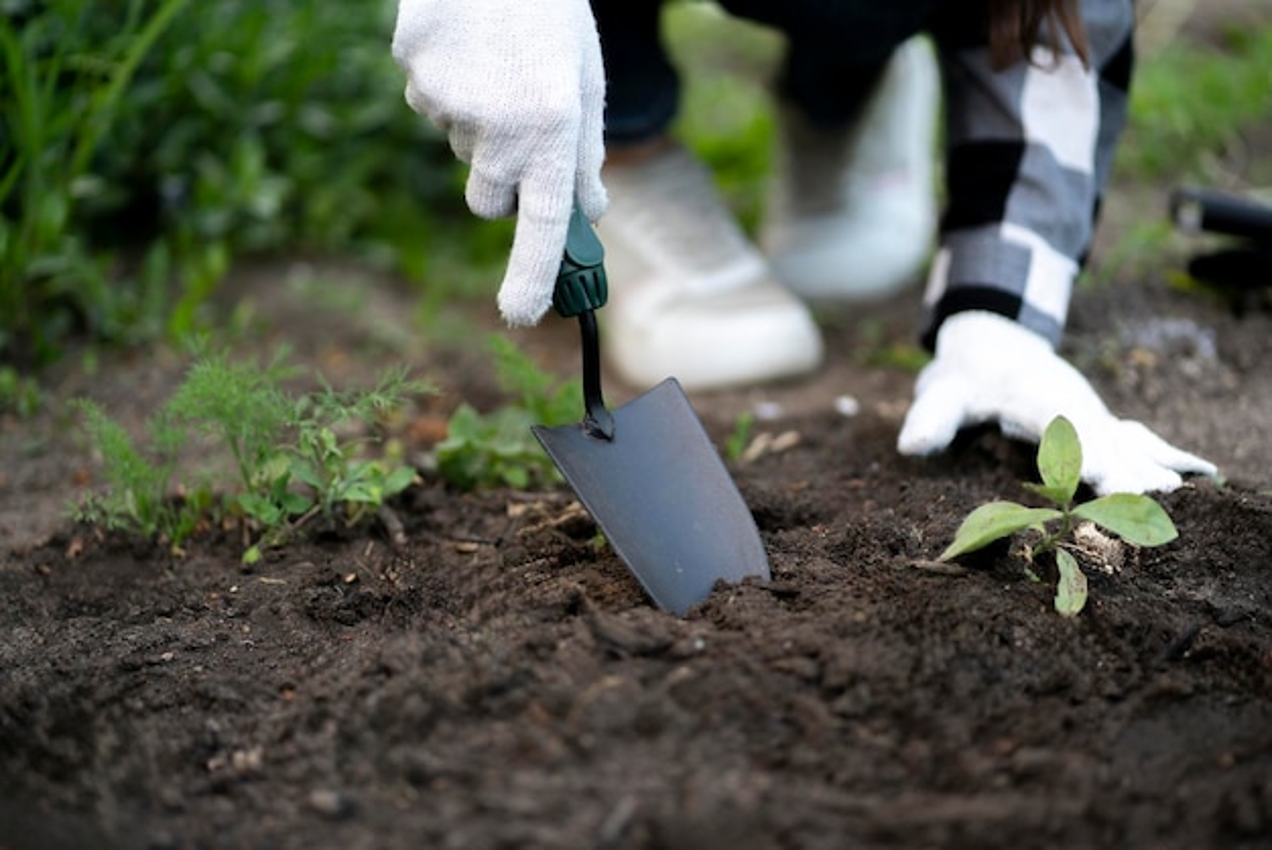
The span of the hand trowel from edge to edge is 7 centimetres.
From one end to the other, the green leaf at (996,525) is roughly 5 centimetres.
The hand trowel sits 104 centimetres from the camera.
